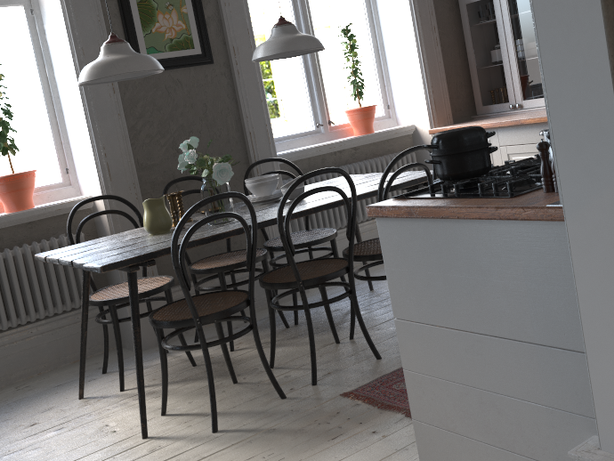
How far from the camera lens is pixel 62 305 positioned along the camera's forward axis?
14.7 ft

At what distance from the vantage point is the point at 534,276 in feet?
6.30

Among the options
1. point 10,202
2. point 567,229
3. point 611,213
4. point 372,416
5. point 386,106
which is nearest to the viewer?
point 611,213

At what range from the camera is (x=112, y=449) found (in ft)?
10.5

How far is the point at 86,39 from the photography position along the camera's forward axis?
4.33 meters

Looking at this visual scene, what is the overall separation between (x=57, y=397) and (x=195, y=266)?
0.94 meters

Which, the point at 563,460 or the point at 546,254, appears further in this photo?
the point at 563,460

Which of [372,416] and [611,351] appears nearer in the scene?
[611,351]

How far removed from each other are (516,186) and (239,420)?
1621 millimetres

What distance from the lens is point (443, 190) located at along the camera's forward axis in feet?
7.56

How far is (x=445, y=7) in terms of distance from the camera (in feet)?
19.1

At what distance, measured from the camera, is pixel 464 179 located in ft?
7.57

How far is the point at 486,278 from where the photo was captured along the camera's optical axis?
2.06 meters

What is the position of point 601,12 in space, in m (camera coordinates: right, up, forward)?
(0.59, 0.43, 1.53)

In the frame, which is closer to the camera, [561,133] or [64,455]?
[561,133]

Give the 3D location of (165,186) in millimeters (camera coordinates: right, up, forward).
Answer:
(-789, 249, 4451)

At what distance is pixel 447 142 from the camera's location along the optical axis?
2.29 metres

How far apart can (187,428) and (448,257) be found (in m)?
1.57

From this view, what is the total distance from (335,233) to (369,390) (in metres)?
1.43

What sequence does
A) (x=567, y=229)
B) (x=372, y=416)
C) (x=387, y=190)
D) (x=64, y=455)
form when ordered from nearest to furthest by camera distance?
(x=567, y=229), (x=372, y=416), (x=64, y=455), (x=387, y=190)

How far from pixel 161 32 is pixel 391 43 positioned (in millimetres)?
1997

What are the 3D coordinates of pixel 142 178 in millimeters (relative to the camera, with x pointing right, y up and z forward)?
(-940, 301, 4562)

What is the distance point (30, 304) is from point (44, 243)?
0.34 metres
